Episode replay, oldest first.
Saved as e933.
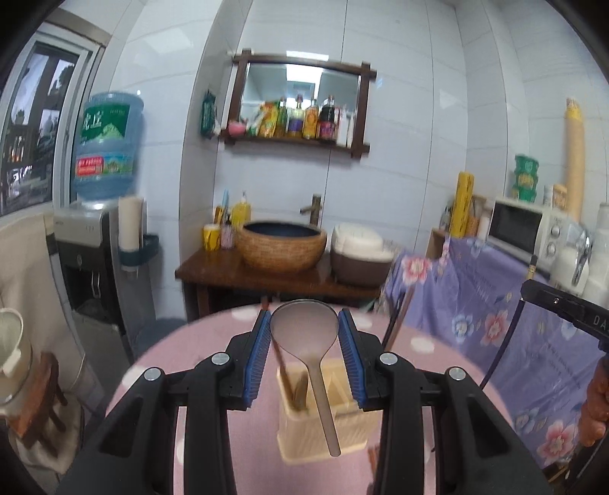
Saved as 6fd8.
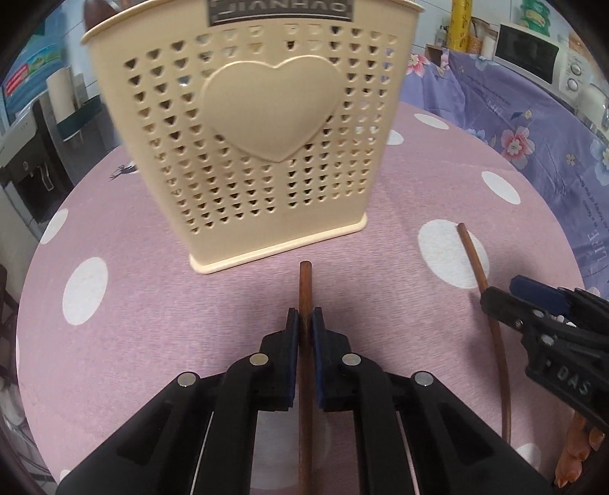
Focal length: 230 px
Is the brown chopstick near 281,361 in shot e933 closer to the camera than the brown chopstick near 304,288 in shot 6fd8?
no

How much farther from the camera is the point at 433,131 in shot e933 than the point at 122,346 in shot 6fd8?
98.2 cm

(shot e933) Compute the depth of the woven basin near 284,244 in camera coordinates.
81.3 cm

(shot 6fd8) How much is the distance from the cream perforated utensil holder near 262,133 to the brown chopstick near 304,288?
8.9 cm

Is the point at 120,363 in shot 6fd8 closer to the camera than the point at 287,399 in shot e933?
yes

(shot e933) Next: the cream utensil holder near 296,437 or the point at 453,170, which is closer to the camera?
the cream utensil holder near 296,437

